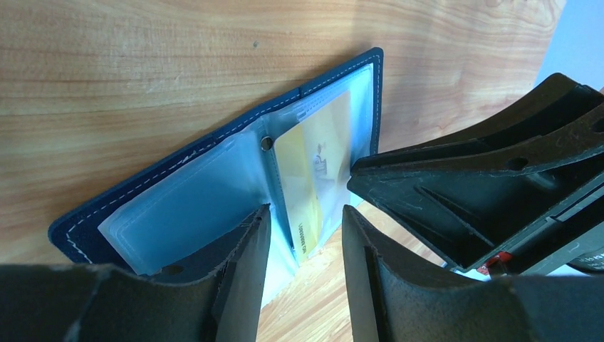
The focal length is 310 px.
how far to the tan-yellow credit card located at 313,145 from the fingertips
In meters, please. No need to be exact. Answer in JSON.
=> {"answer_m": 0.03}
